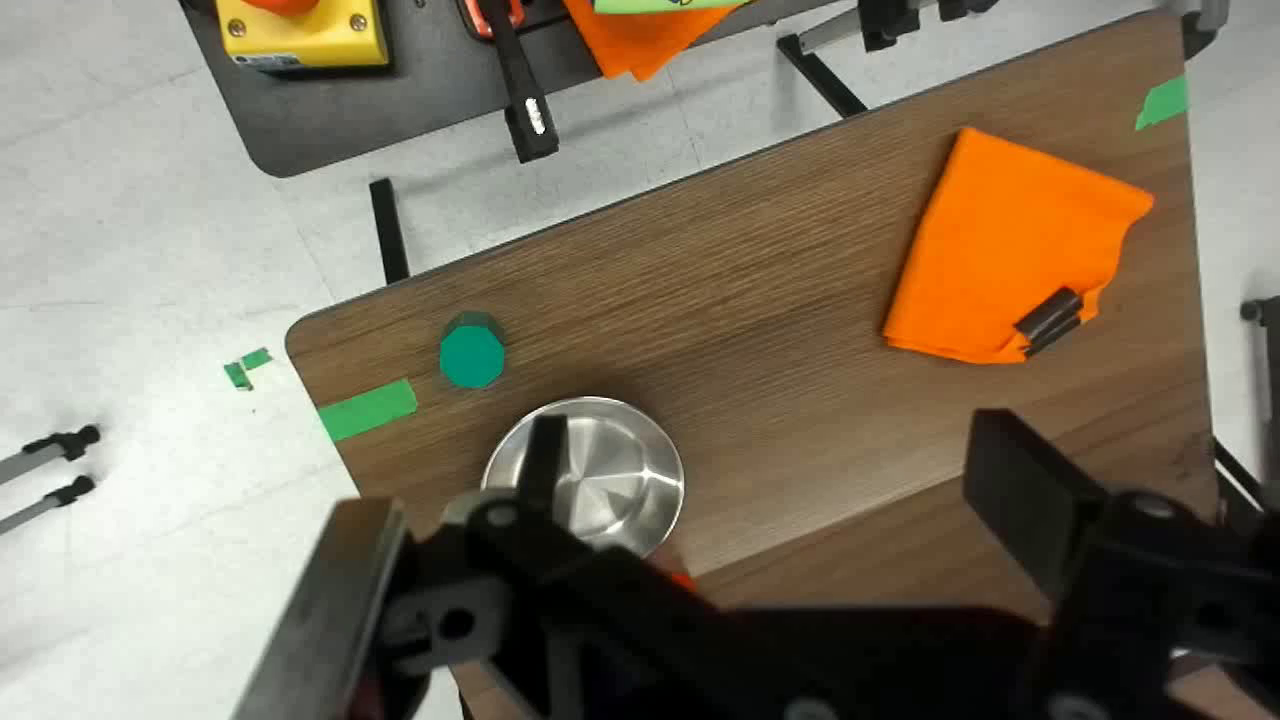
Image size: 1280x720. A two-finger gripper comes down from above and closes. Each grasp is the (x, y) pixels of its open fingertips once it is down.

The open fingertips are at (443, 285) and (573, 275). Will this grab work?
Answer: No

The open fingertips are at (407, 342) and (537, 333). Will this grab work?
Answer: Yes

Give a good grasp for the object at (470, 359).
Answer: [[427, 336], [520, 349]]

